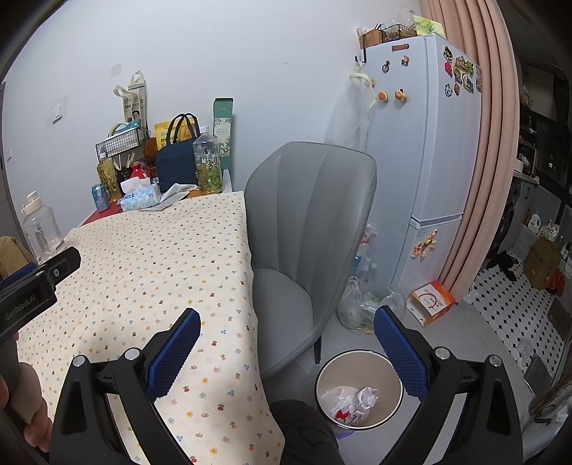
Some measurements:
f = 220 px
From where this photo was taken, how far away is pixel <216, 226>?
A: 510 mm B: 718 mm
A
I'd like to know which is nearer the camera: the round white bin at <324, 372> or pixel <252, 231>.
A: pixel <252, 231> B: the round white bin at <324, 372>
B
What's the camera's distance to pixel <352, 406>?
A: 570 mm B: 165 mm C: 89 mm D: 306 mm
A
what is distance of pixel <296, 89> to the camera
A: 462 mm B: 922 mm
B
Given pixel <230, 166> and pixel <266, 170>, return the one closer to the camera.
A: pixel <266, 170> B: pixel <230, 166>
A
Checking: how far is pixel <109, 287> from my camera right now?
A: 56 mm B: 100 mm C: 320 mm D: 179 mm
C
Give me the direct distance from the round white bin at <324, 372> to pixel <216, 226>.
A: 235 mm B: 680 mm C: 477 mm D: 335 mm
C
